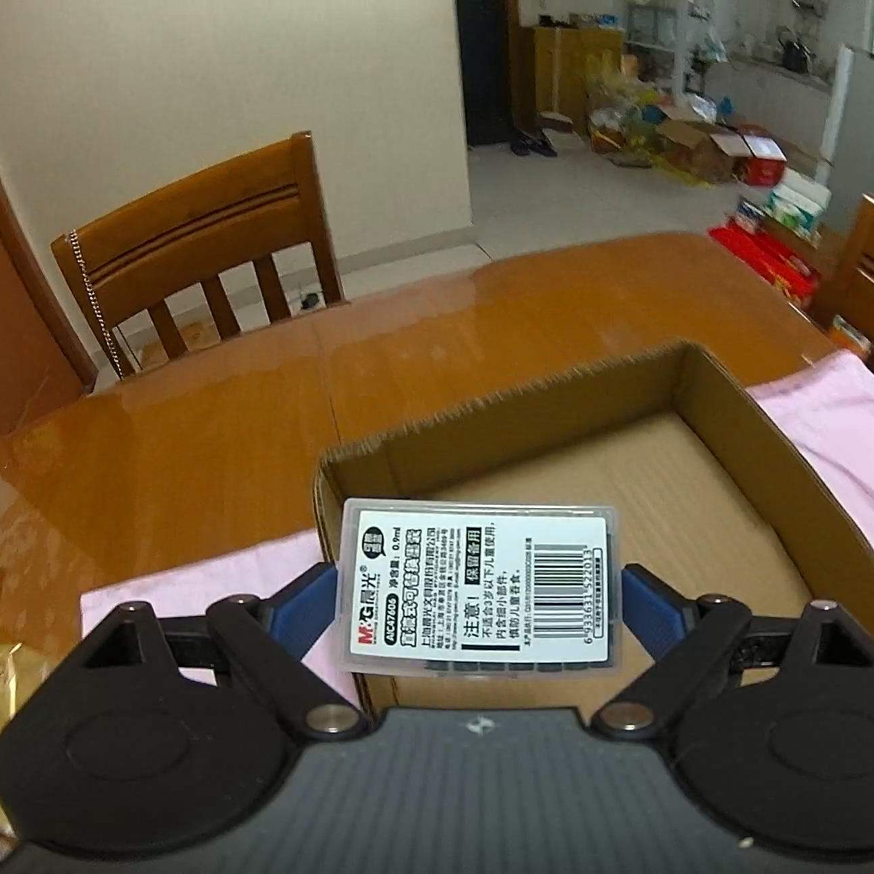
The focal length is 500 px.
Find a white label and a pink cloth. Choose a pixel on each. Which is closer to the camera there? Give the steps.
White label: at (446, 587), depth ~ 13.7 cm
Pink cloth: at (856, 450), depth ~ 32.3 cm
Compare the depths: 13.7 < 32.3
Closer to the camera: white label
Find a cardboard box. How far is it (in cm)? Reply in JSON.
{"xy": [704, 150], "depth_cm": 233.4}
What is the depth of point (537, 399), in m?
0.290
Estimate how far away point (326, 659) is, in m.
0.256
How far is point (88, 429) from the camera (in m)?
0.387
